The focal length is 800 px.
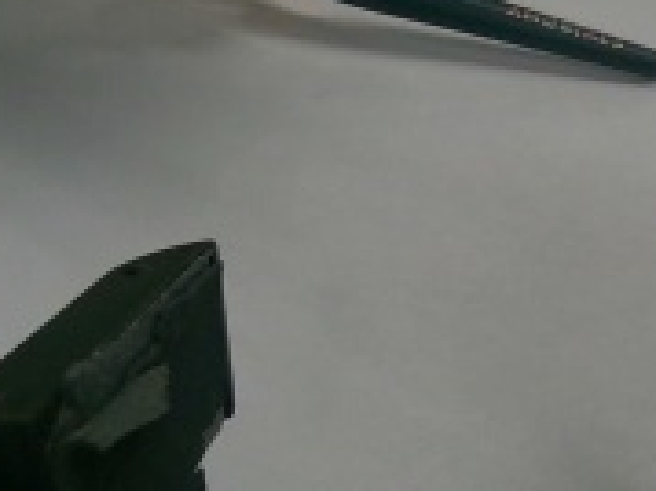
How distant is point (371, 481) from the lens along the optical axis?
0.14 m

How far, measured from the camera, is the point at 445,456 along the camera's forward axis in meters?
0.14

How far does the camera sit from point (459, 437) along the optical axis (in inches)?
5.76

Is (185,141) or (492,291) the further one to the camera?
(185,141)

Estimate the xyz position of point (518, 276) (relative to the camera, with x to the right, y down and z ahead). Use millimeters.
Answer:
(41, 7, 166)

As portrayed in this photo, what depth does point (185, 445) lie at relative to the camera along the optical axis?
8.7cm

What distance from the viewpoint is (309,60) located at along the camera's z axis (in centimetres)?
22.5

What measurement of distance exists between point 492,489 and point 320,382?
0.04 meters

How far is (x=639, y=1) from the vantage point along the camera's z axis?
0.708ft

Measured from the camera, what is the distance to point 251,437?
0.16m

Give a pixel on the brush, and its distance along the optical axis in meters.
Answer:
[448, 1], 0.209 meters

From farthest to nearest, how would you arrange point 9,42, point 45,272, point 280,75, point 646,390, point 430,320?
1. point 9,42
2. point 280,75
3. point 45,272
4. point 430,320
5. point 646,390

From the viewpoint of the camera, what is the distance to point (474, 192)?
0.18 meters

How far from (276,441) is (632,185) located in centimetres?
9.6

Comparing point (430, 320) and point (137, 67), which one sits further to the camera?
point (137, 67)

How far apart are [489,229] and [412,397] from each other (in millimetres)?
44

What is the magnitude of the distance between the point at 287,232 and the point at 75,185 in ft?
0.19

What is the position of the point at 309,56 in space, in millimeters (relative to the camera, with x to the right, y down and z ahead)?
(-4, -52, 226)
